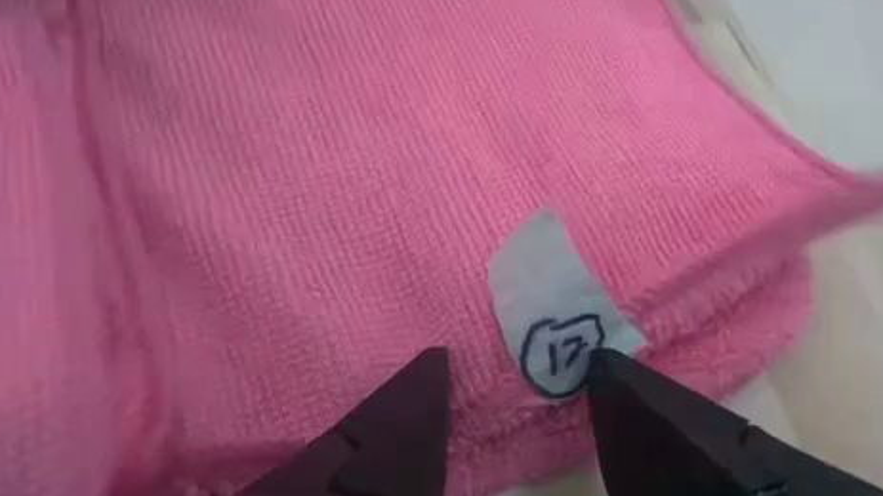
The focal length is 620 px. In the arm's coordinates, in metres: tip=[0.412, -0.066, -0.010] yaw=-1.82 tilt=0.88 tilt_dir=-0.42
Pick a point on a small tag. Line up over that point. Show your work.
Small tag: at (554, 315)
Where the gripper would land: (520, 371)
Gap right in the image ≈ 0.007 m
Gap up in the image ≈ 0.011 m
Image right, in the arm's axes = (cos(yaw), sin(yaw)) = (cos(-1.82), sin(-1.82)) = (-0.247, -0.969)
Image up, in the arm's axes = (-sin(yaw), cos(yaw)) = (0.969, -0.247)
Move = gap right × image right + gap up × image up = 0.007 × (-0.247, -0.969) + 0.011 × (0.969, -0.247) = (0.009, -0.009) m
Goal = tip + move = (0.412, -0.066) + (0.009, -0.009) = (0.421, -0.075) m
Distance to move = √(0.009² + (-0.009)²) = 0.013 m
Lined up to begin with (within 0.02 m)? 0.013 < 0.02, so yes
